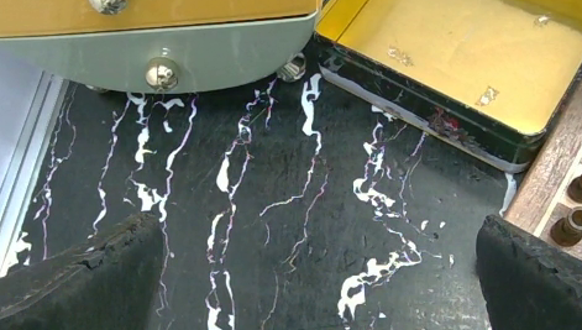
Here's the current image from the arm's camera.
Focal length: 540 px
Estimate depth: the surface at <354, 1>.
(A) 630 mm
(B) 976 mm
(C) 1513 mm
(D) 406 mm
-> D
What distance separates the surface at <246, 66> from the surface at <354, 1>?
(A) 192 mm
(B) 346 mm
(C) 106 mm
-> C
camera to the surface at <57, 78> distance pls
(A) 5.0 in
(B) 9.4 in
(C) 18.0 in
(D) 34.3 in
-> C
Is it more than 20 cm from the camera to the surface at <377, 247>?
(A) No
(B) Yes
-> B
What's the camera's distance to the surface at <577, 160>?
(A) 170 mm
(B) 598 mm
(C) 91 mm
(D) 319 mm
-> D
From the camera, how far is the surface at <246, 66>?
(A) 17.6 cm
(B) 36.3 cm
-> B
